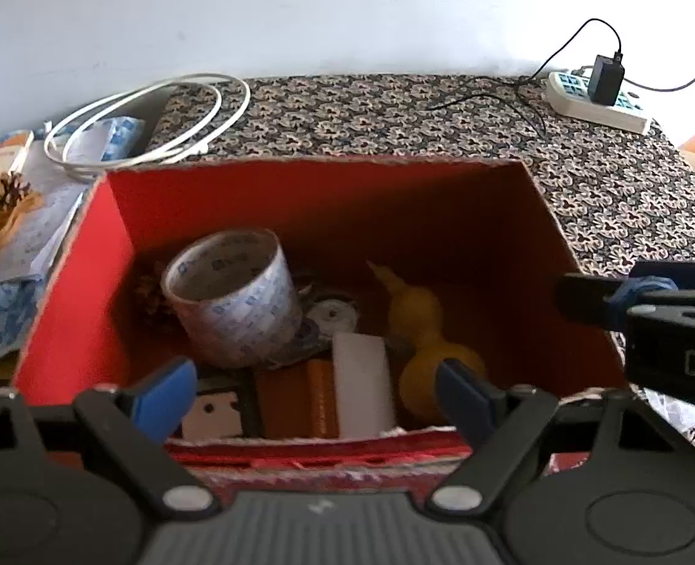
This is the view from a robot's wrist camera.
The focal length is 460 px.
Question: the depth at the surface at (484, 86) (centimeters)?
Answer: around 63.0 cm

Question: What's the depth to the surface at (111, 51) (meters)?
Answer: around 0.557 m

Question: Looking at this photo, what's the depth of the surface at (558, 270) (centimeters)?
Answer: around 25.1 cm

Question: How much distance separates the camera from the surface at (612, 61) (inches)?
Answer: around 20.0 in

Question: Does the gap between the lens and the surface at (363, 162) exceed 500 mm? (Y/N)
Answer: N

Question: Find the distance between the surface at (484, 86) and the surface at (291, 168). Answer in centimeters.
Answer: around 47.7 cm

